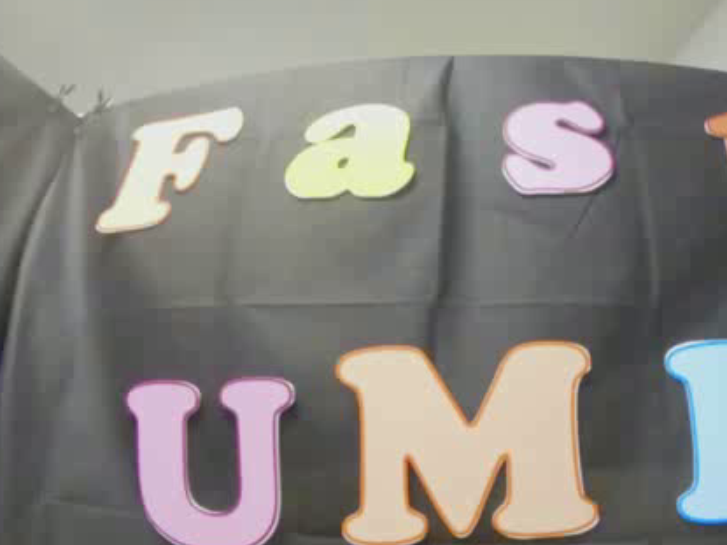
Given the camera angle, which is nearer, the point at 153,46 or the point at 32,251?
the point at 32,251

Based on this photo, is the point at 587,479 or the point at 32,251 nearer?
the point at 587,479

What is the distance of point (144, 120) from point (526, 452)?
1.15m

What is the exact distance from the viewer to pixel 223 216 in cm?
103.0

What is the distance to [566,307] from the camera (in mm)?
821

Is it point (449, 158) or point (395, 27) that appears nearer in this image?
point (449, 158)

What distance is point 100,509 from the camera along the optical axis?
801mm

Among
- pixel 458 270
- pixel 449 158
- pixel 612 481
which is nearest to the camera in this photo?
pixel 612 481

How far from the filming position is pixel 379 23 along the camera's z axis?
1571 millimetres

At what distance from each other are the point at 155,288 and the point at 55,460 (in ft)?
1.26

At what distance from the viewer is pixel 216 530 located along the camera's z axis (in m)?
0.75

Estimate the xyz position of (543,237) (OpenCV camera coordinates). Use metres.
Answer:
(0.283, -0.071, 0.890)

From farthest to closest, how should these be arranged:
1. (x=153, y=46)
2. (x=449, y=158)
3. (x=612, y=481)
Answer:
(x=153, y=46), (x=449, y=158), (x=612, y=481)

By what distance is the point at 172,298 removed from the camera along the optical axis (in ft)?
3.16

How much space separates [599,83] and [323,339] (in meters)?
0.80

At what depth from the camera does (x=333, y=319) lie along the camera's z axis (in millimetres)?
880

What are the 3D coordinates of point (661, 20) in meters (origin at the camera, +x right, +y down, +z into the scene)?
(0.826, -0.966, 1.465)

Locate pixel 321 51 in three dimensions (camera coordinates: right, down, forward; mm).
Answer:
(-156, -751, 1589)

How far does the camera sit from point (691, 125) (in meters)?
0.98

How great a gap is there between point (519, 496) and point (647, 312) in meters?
0.38

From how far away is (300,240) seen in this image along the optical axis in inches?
38.21

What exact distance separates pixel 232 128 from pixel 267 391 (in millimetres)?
634

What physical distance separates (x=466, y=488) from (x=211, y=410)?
411mm
